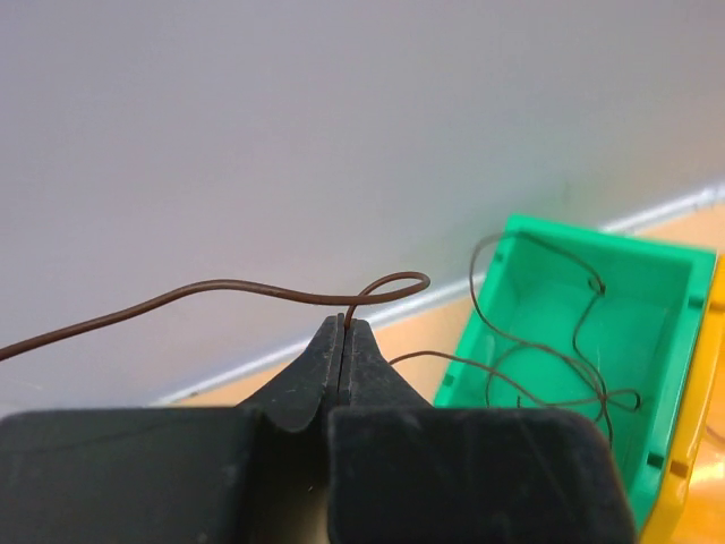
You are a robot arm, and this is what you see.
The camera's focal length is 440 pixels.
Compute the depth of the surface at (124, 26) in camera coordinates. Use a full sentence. The depth of the surface at (124, 26) is 0.163 m.
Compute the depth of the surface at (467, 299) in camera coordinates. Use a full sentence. The depth of the surface at (467, 299) is 0.378 m.
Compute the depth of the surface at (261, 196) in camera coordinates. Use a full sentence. The depth of the surface at (261, 196) is 0.254 m.
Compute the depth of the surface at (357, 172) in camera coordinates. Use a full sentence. The depth of the surface at (357, 172) is 0.256 m.
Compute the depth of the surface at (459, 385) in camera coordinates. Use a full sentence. The depth of the surface at (459, 385) is 0.278 m.
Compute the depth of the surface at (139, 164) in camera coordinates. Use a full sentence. The depth of the surface at (139, 164) is 0.217 m.
